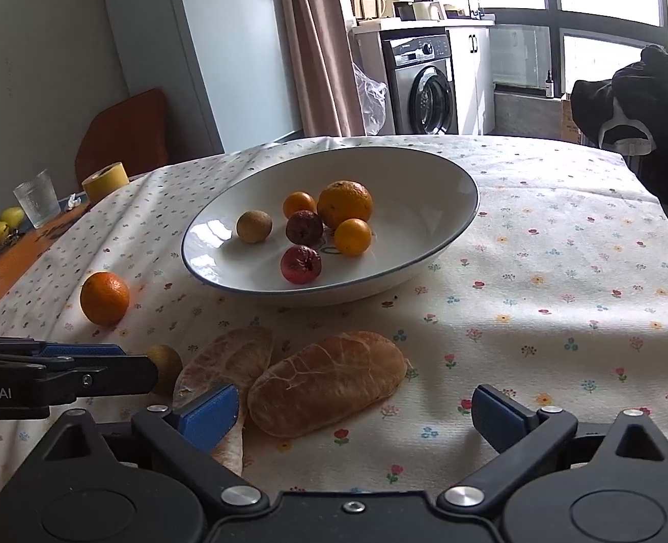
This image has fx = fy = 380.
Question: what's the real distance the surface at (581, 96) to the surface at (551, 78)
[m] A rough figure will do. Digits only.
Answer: 1.69

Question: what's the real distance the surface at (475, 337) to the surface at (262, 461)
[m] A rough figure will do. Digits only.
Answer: 0.12

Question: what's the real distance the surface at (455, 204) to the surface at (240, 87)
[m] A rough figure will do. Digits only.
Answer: 0.99

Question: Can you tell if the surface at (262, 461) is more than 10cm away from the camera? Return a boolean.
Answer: True

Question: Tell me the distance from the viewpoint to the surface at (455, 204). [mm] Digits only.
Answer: 244

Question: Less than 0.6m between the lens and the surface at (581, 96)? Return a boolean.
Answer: False

